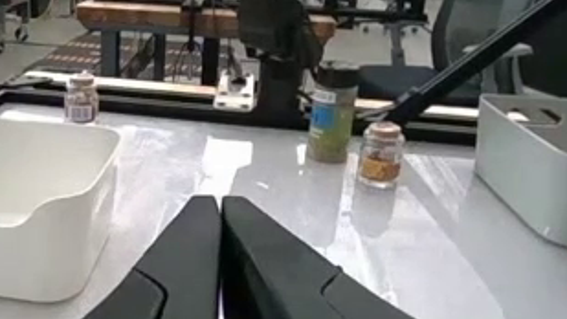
As for point (285,290) and point (281,215), the farther away is point (281,215).
Measured from the camera, the closer of point (171,257) and point (498,44) is point (171,257).
From where the picture was taken, point (68,226) is about 352 millimeters away.
Going straight from point (68,226) to point (281,215) covers 222 millimeters.
Point (8,110) lies at roughly 713 millimeters from the camera.
Looking through the camera, point (542,296) is about 466 millimeters away.
